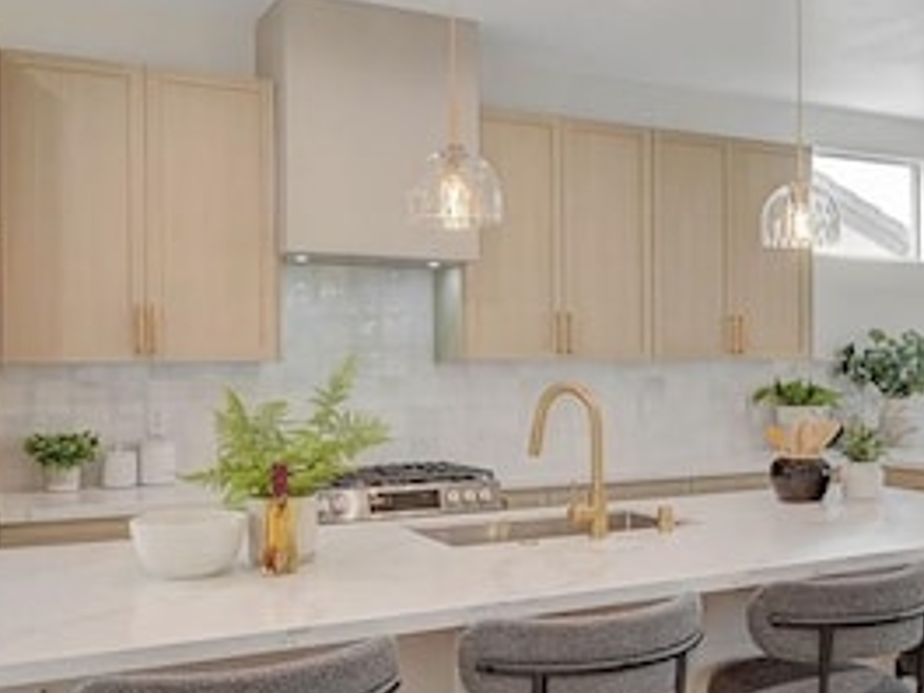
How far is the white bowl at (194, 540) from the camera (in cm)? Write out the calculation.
Edges: (130, 540), (247, 533)
True size ≈ 23.8 cm
Apparent size = √((247 - 130)² + (540 - 533)²) = 117 px
Focal length ≈ 1100 px
Distance = focal length · true size / apparent size = 1100 · 23.8 / 117 = 223.8 cm
